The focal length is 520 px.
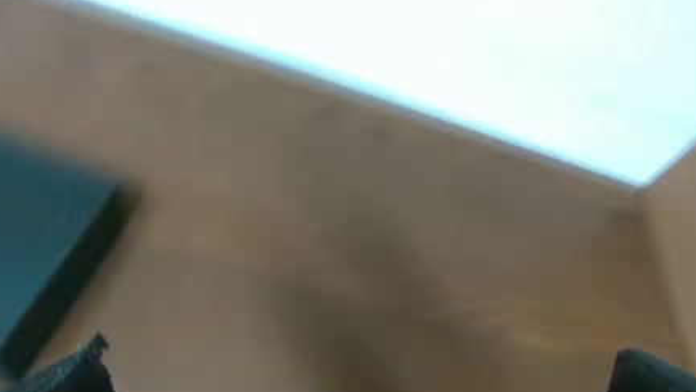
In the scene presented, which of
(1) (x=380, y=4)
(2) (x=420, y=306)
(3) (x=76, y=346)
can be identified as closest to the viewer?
(3) (x=76, y=346)

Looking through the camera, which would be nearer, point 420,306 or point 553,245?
point 420,306

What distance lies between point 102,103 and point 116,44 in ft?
0.397

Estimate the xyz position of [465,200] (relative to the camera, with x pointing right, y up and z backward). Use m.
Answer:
(0.166, -0.006, -0.733)

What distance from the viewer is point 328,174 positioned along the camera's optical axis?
68.8 cm

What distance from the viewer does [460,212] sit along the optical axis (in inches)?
28.22

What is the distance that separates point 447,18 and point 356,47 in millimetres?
133

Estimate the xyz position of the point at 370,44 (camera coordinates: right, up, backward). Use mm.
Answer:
(32, 214, -736)

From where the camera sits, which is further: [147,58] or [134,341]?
[147,58]

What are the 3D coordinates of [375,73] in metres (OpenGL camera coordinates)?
(0.041, 0.181, -0.770)

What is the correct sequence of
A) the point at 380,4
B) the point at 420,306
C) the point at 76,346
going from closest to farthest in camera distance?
the point at 76,346
the point at 420,306
the point at 380,4

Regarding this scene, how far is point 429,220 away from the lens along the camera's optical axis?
0.688 meters

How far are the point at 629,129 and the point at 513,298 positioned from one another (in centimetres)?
34.6

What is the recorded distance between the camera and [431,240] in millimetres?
669

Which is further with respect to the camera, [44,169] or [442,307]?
[442,307]

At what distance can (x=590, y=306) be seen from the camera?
0.677m

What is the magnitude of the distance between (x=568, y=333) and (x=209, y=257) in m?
0.441

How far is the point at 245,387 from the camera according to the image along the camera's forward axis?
485mm

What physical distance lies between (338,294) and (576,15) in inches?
18.51

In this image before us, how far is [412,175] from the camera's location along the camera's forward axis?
73.3cm

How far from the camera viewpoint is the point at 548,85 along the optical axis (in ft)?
2.457

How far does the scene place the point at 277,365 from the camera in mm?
509

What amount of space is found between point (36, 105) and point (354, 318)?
1.478 feet
